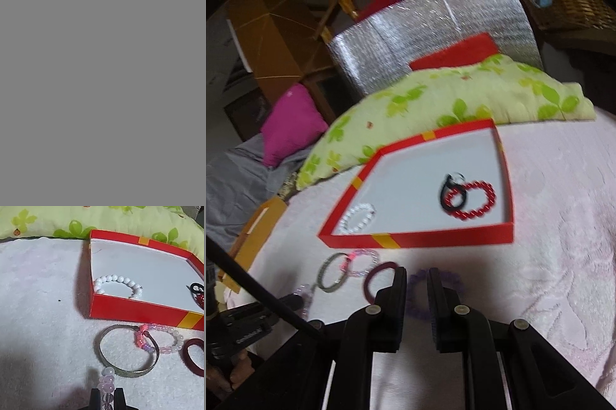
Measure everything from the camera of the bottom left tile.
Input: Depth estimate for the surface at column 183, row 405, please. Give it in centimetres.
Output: Estimated at 13.6 centimetres.
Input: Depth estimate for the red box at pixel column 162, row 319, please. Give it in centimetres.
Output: Estimated at 20.6 centimetres.
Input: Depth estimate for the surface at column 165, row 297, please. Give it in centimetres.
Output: Estimated at 25.7 centimetres.
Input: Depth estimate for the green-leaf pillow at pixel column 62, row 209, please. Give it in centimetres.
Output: Estimated at 36.6 centimetres.
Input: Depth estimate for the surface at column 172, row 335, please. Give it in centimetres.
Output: Estimated at 20.2 centimetres.
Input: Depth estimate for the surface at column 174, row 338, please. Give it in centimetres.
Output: Estimated at 19.9 centimetres.
